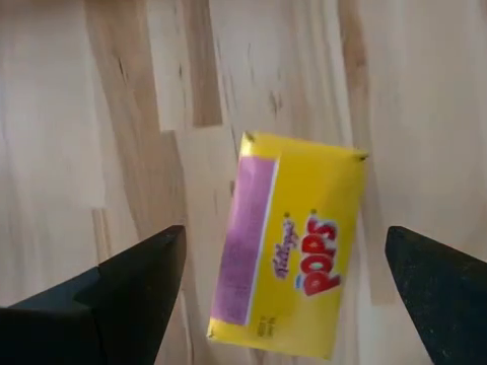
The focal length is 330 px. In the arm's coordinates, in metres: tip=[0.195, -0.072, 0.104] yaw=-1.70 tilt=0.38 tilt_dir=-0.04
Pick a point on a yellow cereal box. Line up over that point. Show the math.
Yellow cereal box: at (291, 246)
Where the gripper would land: (289, 238)
Error right in the picture ≈ 0.001 m
Error up in the picture ≈ -0.003 m
Picture right, in the arm's axes = (cos(yaw), sin(yaw)) = (cos(-1.70), sin(-1.70)) = (-0.129, -0.992)
Picture up, in the arm's axes = (-sin(yaw), cos(yaw)) = (0.992, -0.129)
Move = error right × picture right + error up × picture up = 0.001 × (-0.129, -0.992) + (-0.003) × (0.992, -0.129) = (-0.003, -0.001) m
New position = tip + move = (0.195, -0.072) + (-0.003, -0.001) = (0.192, -0.073) m
Distance to move = √((-0.003)² + (-0.001)²) = 0.003 m
Lined up already (within 0.02 m)? 0.003 < 0.02, so yes
